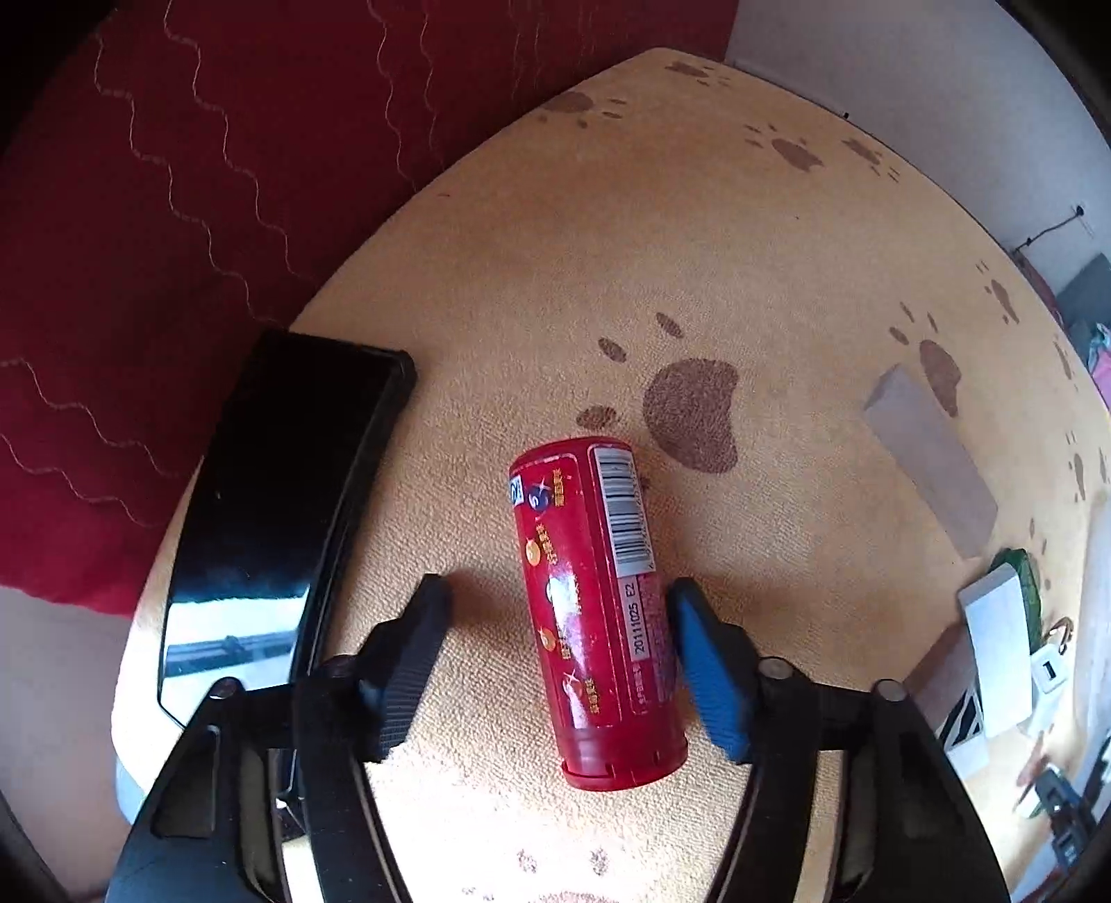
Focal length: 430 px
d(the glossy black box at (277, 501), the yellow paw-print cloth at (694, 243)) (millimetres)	194
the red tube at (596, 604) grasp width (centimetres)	3.4
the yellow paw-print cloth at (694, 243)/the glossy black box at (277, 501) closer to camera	glossy black box
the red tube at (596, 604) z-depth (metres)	0.096
